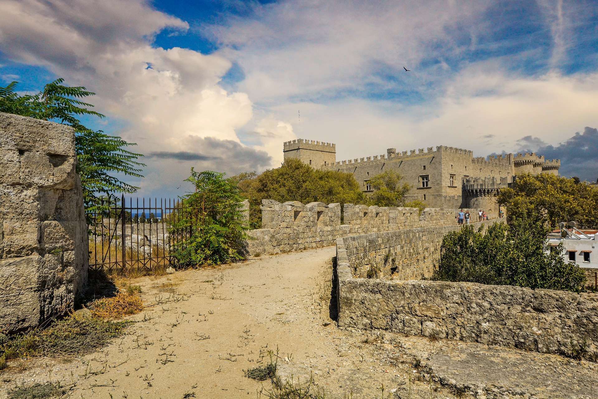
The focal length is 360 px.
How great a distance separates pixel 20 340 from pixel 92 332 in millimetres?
706

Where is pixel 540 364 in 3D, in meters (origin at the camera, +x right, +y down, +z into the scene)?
(2.34, 1.60, 3.44)

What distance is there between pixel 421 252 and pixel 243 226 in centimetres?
583

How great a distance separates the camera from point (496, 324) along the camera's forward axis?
3932 millimetres

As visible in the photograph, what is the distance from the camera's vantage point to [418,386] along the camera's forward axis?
327 cm

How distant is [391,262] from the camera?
945 cm

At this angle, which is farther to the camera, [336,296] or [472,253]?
[472,253]

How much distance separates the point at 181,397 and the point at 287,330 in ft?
6.17

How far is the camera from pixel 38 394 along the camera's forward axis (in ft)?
10.1

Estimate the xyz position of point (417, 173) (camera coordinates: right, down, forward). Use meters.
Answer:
(16.88, -3.65, 50.78)

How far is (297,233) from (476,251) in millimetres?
6631

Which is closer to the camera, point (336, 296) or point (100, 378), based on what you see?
point (100, 378)

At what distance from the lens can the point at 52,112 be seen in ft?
22.8

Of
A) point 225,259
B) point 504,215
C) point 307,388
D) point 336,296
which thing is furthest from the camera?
point 504,215

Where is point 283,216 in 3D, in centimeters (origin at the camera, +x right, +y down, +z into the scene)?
(-50, 54, 1171)

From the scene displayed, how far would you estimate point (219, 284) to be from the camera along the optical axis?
739 cm

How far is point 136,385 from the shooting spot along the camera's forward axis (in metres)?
3.33

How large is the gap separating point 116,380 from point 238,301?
9.33 ft

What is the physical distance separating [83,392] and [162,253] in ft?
26.3

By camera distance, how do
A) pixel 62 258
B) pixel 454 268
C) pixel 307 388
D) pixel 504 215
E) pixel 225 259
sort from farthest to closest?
pixel 504 215
pixel 454 268
pixel 225 259
pixel 62 258
pixel 307 388

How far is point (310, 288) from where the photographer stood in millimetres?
6996

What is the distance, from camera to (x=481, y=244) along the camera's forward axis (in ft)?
42.9

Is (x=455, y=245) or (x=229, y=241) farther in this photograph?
(x=455, y=245)
